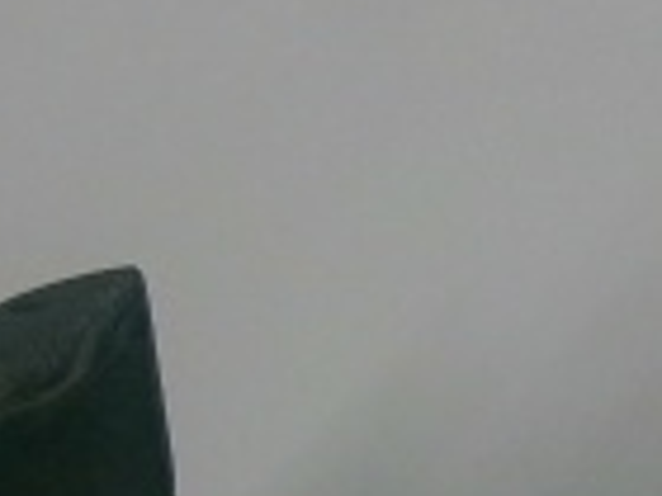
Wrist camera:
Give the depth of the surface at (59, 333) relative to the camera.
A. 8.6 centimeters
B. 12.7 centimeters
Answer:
A.
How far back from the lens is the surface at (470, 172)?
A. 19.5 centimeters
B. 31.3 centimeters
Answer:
A.
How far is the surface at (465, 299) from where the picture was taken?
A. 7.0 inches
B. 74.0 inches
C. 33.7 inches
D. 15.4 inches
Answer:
A.
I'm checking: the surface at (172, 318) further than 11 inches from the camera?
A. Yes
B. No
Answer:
B.
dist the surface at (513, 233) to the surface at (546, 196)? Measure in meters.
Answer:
0.010 meters
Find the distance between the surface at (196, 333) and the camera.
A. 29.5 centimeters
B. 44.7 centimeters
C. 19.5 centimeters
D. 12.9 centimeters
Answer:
C.
